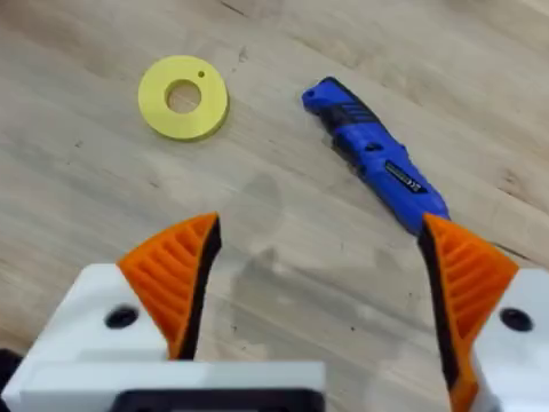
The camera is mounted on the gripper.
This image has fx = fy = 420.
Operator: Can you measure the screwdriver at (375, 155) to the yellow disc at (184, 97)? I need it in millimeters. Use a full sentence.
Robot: A string stretched from the screwdriver at (375, 155) to the yellow disc at (184, 97) would measure 209 millimeters.
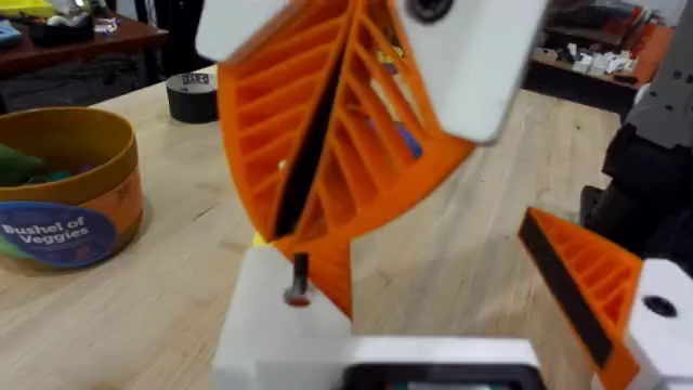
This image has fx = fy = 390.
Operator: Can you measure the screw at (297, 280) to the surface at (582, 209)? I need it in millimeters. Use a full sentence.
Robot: A string stretched from the screw at (297, 280) to the surface at (582, 209) would measure 496 millimeters.
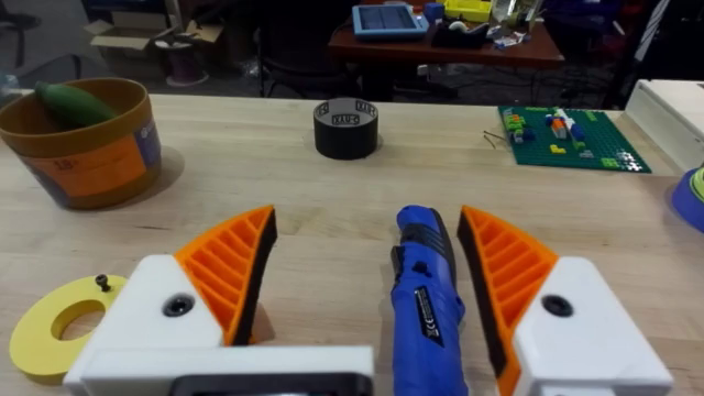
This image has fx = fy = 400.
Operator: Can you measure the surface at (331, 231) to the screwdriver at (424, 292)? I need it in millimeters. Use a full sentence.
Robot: A string stretched from the surface at (331, 231) to the screwdriver at (424, 292) would measure 142 millimeters.
